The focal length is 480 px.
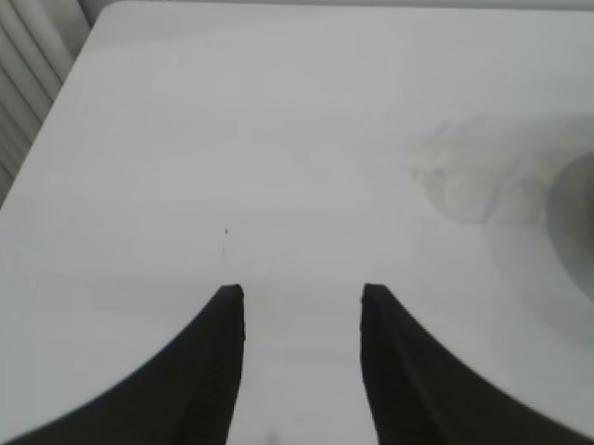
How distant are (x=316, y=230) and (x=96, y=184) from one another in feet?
0.66

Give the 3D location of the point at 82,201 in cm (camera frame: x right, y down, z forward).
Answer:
(-19.3, -0.7, 42.2)

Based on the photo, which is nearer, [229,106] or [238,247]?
[238,247]

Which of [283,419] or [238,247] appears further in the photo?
[238,247]

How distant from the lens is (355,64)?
538 mm

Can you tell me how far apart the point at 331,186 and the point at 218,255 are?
0.398ft

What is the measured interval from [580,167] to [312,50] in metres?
0.30

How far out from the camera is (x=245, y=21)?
22.61 inches

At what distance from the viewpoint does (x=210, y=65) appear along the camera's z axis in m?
0.53

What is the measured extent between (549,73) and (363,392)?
41.8 centimetres

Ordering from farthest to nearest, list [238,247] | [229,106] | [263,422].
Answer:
[229,106] → [238,247] → [263,422]

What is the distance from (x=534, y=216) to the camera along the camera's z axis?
0.43 metres

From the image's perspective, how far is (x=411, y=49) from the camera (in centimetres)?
55.6

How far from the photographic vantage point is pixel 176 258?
0.39 meters

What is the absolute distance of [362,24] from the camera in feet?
1.90

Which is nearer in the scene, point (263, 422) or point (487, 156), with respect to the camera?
point (263, 422)

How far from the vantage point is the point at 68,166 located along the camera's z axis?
17.48 inches

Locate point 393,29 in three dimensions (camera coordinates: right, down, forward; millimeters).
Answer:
(108, -217, 577)

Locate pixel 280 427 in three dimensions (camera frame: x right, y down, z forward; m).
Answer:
(-0.015, 0.147, 0.324)

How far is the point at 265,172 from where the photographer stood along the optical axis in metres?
0.45

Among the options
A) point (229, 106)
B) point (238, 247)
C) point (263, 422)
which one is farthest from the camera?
point (229, 106)

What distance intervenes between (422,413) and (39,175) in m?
0.45

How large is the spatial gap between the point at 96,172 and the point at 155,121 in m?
0.08
